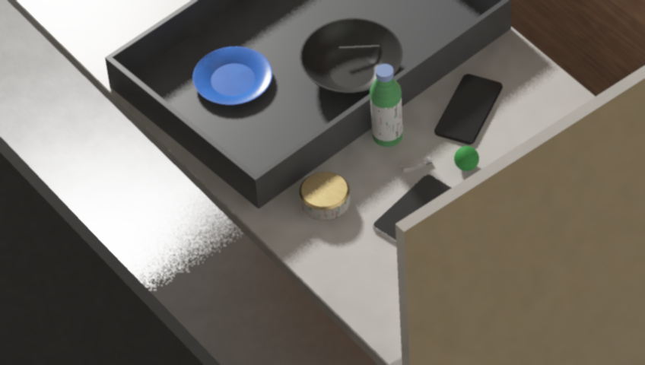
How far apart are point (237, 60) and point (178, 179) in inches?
41.38

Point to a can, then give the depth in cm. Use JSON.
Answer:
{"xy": [325, 195], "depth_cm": 431.6}

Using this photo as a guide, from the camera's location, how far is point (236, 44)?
4.603 meters

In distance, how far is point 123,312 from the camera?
13.785ft

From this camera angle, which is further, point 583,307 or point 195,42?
point 195,42

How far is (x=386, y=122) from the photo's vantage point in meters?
4.381

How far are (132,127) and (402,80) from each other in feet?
4.494

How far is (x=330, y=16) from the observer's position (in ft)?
15.214

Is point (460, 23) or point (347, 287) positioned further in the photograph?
point (460, 23)

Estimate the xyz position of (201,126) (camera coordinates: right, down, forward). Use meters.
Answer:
(-0.211, -0.097, 4.477)

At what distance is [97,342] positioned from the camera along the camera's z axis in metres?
4.412

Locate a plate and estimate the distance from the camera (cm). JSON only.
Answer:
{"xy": [232, 75], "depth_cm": 454.8}

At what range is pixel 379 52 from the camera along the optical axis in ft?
14.937

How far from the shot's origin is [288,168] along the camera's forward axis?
14.255 feet

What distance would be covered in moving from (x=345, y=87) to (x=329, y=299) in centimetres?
46.8

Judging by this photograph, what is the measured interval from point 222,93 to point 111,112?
1.240m

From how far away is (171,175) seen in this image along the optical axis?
18.349 ft

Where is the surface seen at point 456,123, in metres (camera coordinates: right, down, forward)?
(0.231, -0.102, 4.444)
